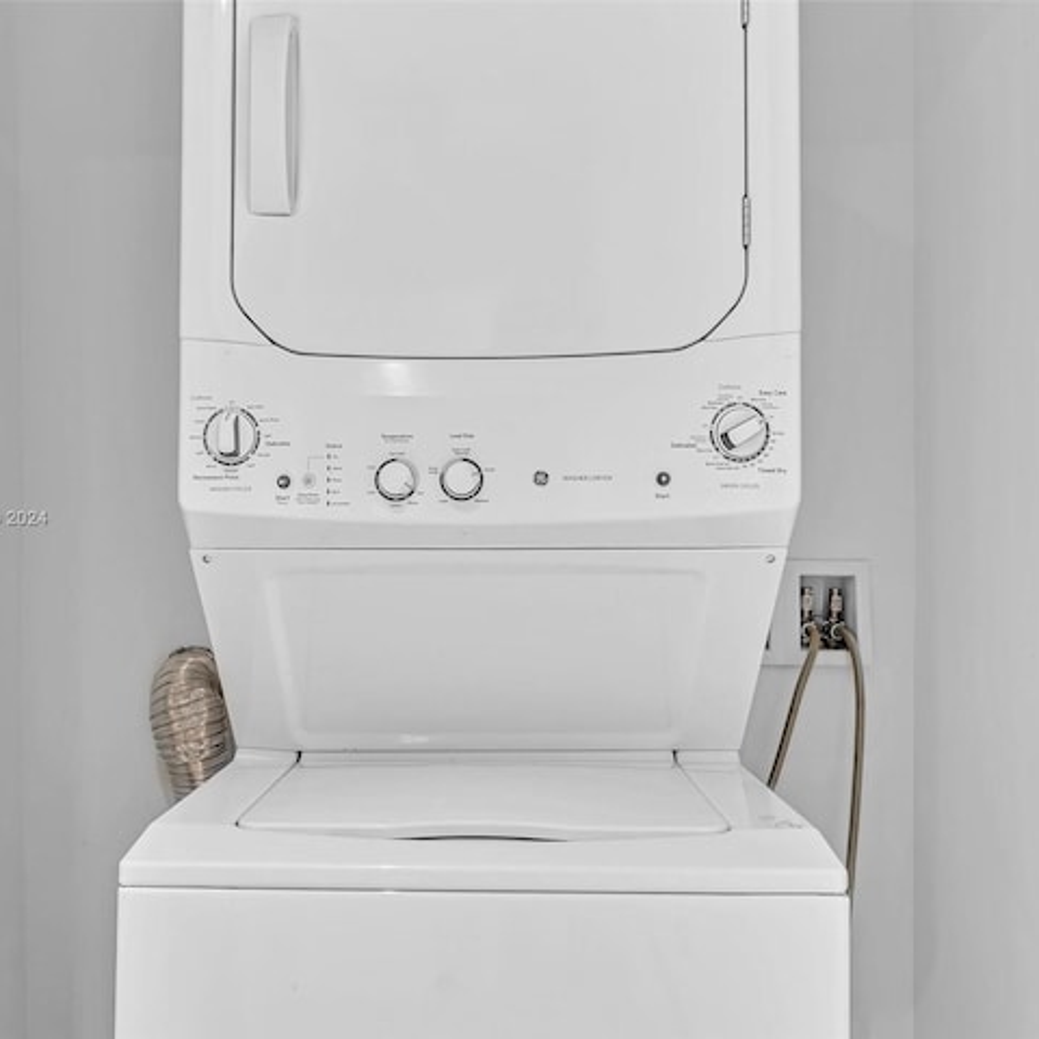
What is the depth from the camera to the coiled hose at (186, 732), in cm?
146.3
